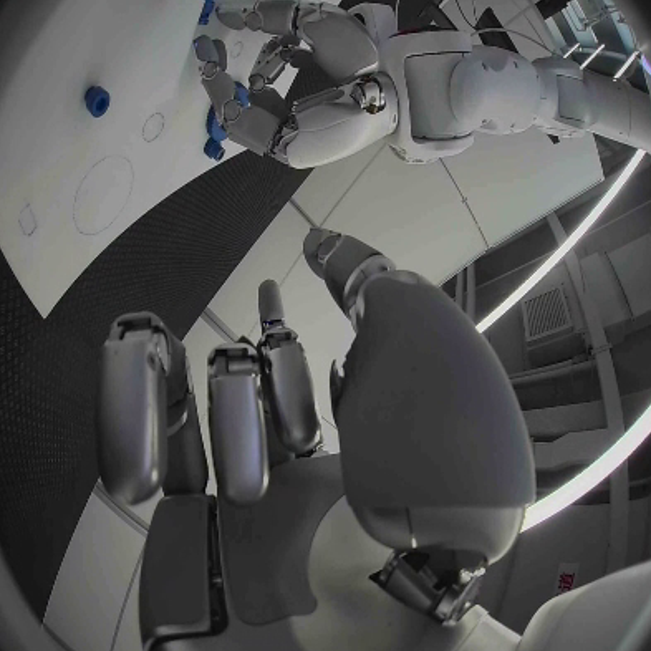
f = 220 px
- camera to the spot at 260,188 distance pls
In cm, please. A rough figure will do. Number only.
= 55
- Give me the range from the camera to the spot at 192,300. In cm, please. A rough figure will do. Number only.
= 60
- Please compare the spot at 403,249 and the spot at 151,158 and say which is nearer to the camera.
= spot at 151,158
